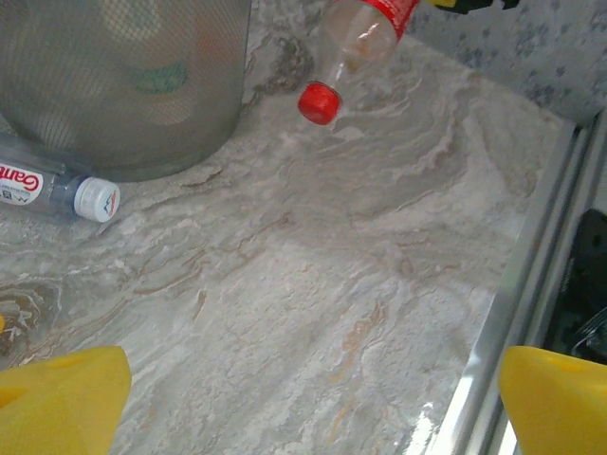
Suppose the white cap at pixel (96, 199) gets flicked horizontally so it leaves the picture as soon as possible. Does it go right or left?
left
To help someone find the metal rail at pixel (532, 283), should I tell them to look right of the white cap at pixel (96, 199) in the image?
yes
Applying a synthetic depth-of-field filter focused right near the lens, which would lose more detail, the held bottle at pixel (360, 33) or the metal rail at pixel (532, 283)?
the metal rail
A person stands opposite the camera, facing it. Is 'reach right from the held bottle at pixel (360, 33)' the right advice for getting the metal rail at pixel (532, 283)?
no
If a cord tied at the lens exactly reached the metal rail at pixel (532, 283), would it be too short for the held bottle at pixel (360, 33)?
no
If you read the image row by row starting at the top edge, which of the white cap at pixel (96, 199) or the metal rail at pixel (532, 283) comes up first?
the white cap
